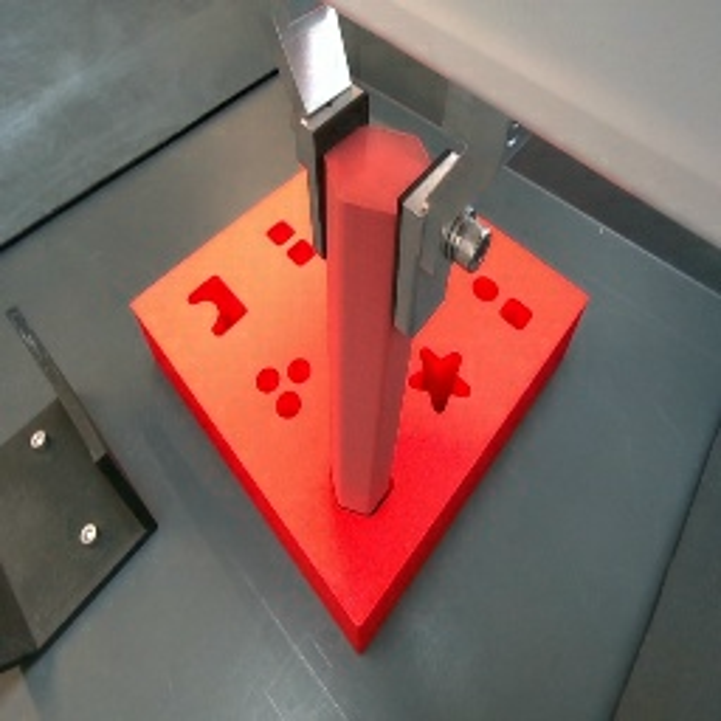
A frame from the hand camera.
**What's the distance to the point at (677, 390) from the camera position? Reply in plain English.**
Looks like 32.5 cm.

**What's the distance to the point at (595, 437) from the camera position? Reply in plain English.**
Looks like 30.8 cm.

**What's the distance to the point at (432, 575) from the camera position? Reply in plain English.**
Looks like 26.6 cm.

